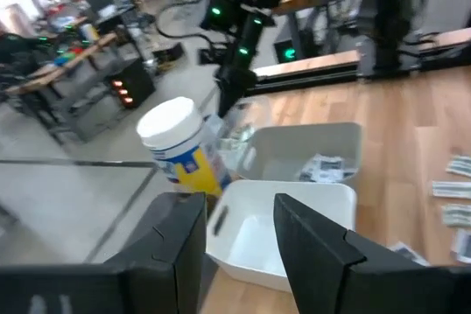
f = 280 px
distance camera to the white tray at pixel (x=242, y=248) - 457 mm
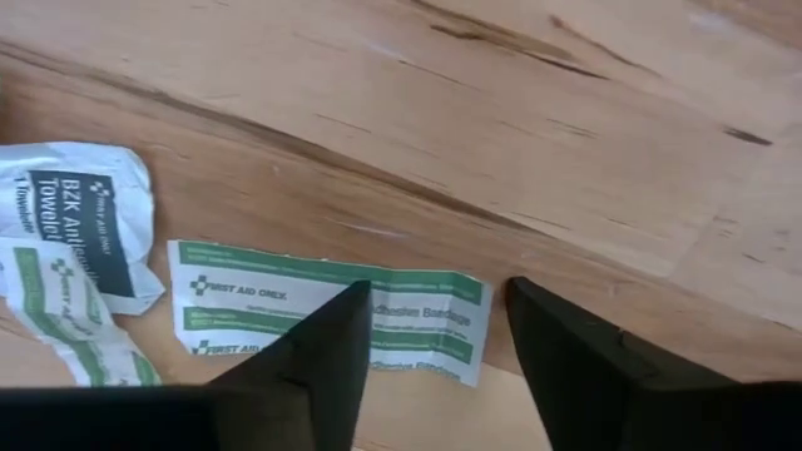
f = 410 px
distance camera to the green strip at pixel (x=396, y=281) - 94 mm
